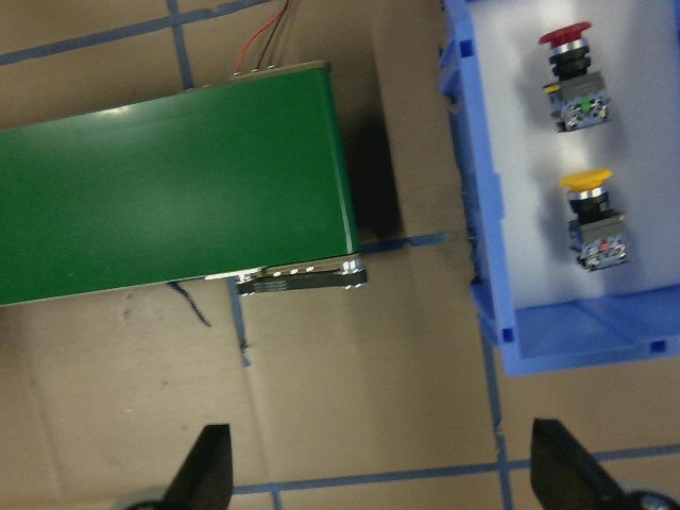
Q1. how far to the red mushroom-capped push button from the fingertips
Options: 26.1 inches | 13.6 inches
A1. 13.6 inches

